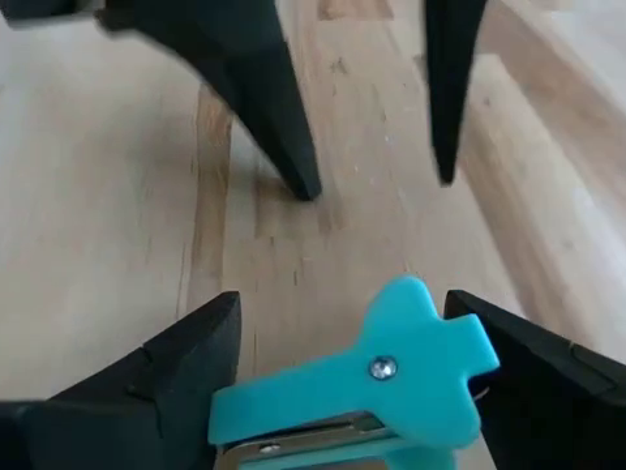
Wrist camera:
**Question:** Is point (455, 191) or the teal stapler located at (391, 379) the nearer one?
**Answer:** the teal stapler located at (391, 379)

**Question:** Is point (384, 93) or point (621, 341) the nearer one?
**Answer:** point (621, 341)

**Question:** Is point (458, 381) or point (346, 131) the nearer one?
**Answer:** point (458, 381)

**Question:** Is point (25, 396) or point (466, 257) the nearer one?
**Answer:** point (25, 396)

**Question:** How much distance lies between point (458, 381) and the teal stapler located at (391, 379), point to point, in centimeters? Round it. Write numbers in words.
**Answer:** one centimetre

